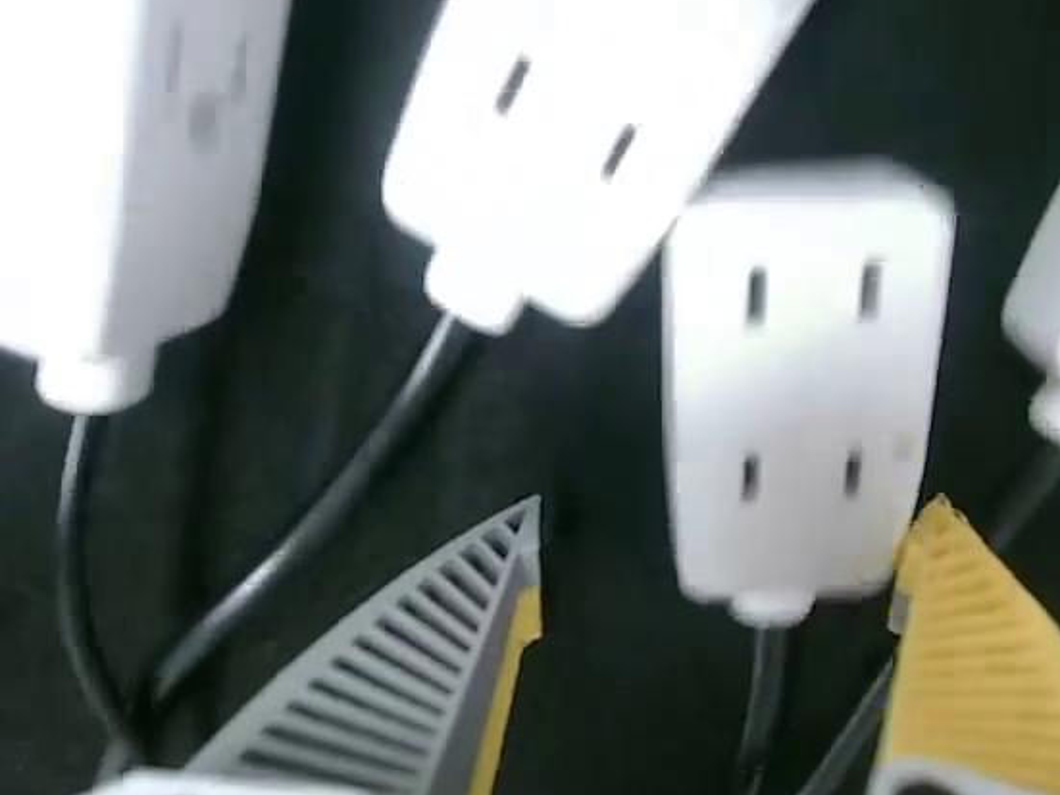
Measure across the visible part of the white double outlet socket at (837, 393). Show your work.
Actual size: about 3.3 cm
Endpoints: (666, 393), (933, 393)
Size in pixels = 933 - 666 = 267 px
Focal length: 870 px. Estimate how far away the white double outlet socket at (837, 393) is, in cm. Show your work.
Depth = focal length * actual size / size in pixels = 870 * 3.3 / 267 = 10.8 cm
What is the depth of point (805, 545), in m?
0.119
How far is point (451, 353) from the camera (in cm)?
11.0
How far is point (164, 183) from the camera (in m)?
0.089
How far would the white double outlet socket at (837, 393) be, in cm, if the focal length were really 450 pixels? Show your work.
Depth = focal length * actual size / size in pixels = 450 * 3.3 / 267 = 5.6 cm
